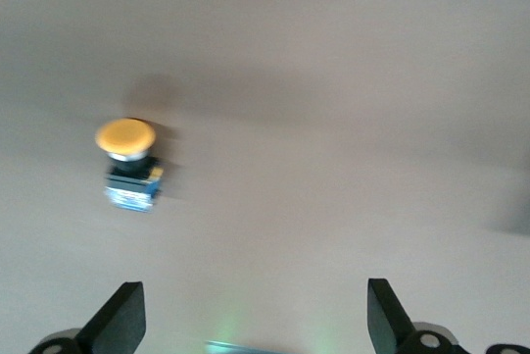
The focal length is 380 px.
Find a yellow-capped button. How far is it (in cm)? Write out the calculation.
Pixel: (125, 136)
Opposite edges: (96, 137), (155, 137)
Span in the image = 155 - 96 = 59 px
Physical span ~ 4.3 cm
Depth = focal length * physical span / span in the image = 380 * 4.3 / 59 = 27.7 cm
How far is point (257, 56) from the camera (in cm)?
26.2
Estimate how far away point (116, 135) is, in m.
0.289
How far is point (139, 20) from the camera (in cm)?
25.5
